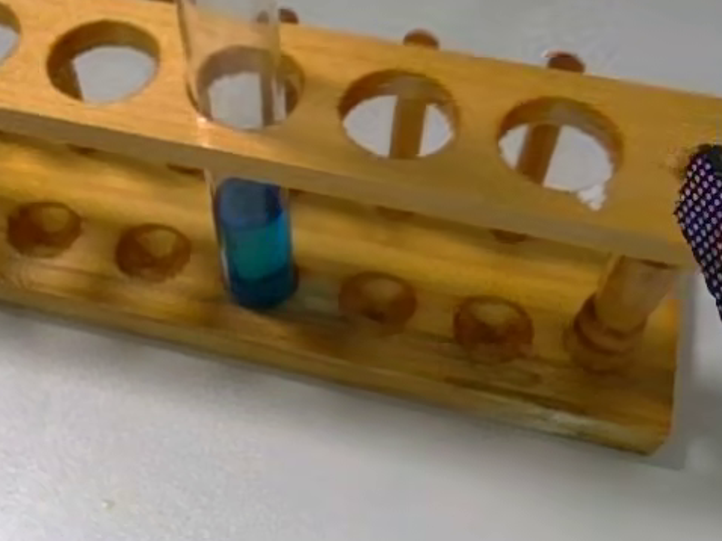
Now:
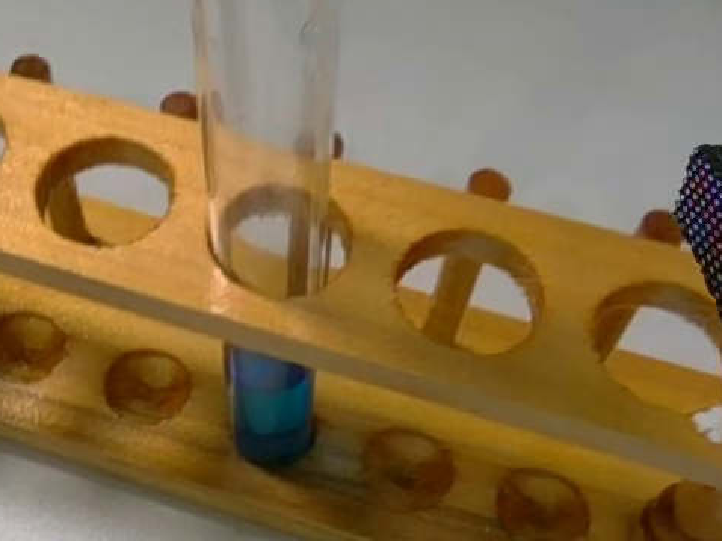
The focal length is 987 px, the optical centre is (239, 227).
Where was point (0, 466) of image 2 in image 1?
[31, 331]
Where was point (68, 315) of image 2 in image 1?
[81, 200]
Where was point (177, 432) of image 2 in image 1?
[180, 288]
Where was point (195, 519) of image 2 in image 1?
[200, 361]
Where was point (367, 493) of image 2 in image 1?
[345, 324]
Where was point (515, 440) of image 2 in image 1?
[468, 274]
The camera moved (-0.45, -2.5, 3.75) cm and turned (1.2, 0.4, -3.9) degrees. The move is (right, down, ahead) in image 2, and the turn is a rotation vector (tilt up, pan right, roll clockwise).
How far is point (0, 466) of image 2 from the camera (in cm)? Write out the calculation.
Same point in image 1: (31, 331)
Lens distortion: small
With the camera's turn undone = (31, 331) rotated by (-1.2, -0.4, 3.9) degrees = (16, 337)
Disparity in y = 337 − 466 = -129 px
Pixels from centre = 337 − 227 = 110 px
Depth = (focal length × move down − pixels from centre × move ahead) ÷ disparity = (987 × (-2.5) − 110 × 3.75) ÷ (-129) = (-2467.5 − 412.5) ÷ (-129) = -2880 ÷ (-129) = 22.3 cm
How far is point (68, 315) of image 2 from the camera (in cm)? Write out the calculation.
Same point in image 1: (81, 200)
Lens distortion: small
With the camera's turn undone = (81, 200) rotated by (-1.2, -0.4, 3.9) degrees = (76, 210)
Disparity in y = 210 − 315 = -105 px
Pixels from centre = 210 − 227 = -17 px
Depth = (focal length × move down − pixels from centre × move ahead) ÷ disparity = (987 × (-2.5) − (-17) × 3.75) ÷ (-105) = (-2467.5 − (-63.75)) ÷ (-105) = -2403.75 ÷ (-105) = 22.9 cm
